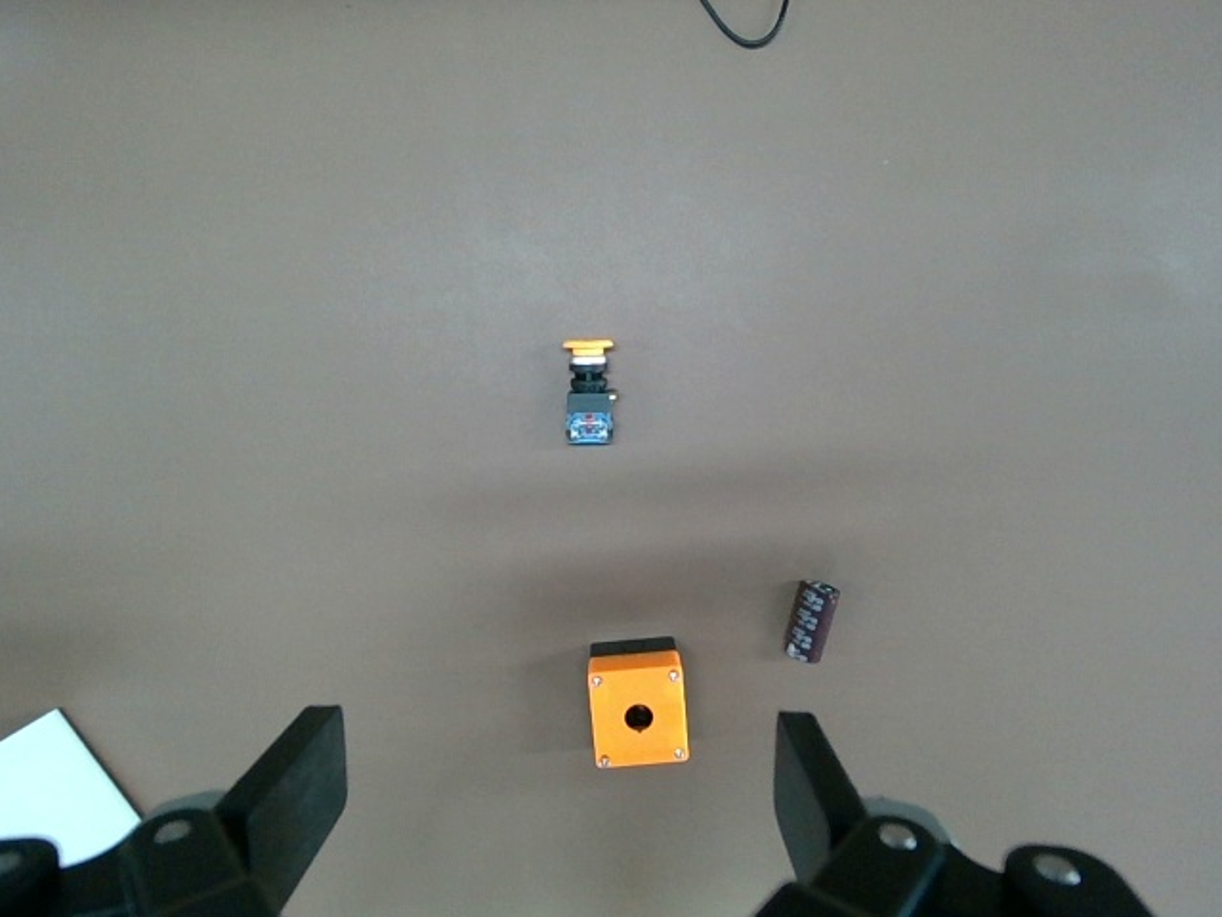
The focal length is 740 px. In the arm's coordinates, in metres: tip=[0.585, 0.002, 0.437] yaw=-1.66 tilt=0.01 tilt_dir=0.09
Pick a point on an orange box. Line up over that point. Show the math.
Orange box: at (638, 705)
Where the gripper would land: (598, 480)
Offset right in the image ≈ 0.029 m
Offset up in the image ≈ -0.171 m
Image right, in the arm's axes = (cos(yaw), sin(yaw)) = (cos(-1.66), sin(-1.66)) = (-0.089, -0.996)
Image up, in the arm's axes = (-sin(yaw), cos(yaw)) = (0.996, -0.089)
Move = offset right × image right + offset up × image up = 0.029 × (-0.089, -0.996) + (-0.171) × (0.996, -0.089) = (-0.173, -0.014) m
New position = tip + move = (0.585, 0.002) + (-0.173, -0.014) = (0.412, -0.012) m
Length of the move = √((-0.173)² + (-0.014)²) = 0.174 m
Lined up before moving (within 0.02 m)? 0.174 ≥ 0.02, so no
